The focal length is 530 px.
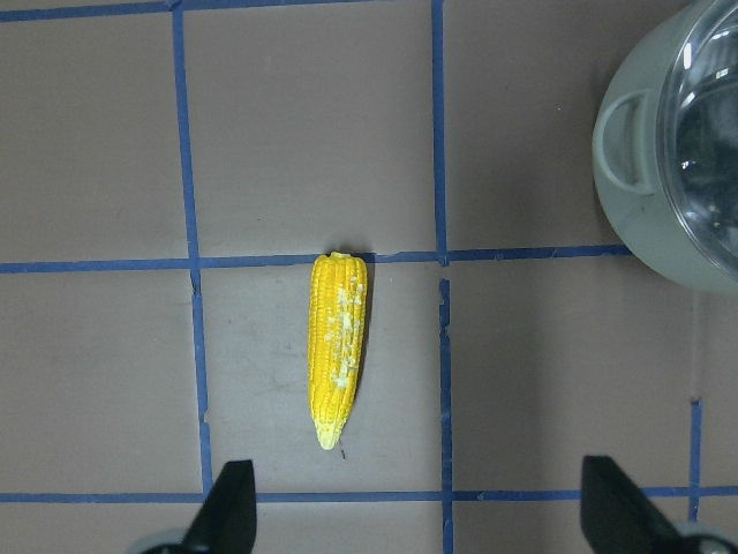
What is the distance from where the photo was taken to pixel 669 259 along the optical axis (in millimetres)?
417

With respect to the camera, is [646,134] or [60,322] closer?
[646,134]

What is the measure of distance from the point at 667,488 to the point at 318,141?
474 millimetres

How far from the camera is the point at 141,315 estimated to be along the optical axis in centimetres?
52.1

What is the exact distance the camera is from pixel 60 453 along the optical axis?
538mm

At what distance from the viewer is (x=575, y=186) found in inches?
19.43

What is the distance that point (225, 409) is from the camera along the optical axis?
528mm

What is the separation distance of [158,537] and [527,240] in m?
0.471

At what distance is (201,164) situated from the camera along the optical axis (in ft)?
1.653

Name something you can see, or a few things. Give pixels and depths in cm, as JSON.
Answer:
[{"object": "corn", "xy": [337, 347], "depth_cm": 46.8}]

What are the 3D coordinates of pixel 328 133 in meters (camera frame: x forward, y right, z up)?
(0.497, -0.041, 0.135)

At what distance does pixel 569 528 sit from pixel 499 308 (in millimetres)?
230

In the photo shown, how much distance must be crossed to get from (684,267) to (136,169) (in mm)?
482

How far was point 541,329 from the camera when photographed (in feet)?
1.667

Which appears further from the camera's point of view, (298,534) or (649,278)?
(298,534)

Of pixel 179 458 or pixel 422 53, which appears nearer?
pixel 422 53

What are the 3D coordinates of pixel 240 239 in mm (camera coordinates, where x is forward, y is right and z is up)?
(510, -126, 38)

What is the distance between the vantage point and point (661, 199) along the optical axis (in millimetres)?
389
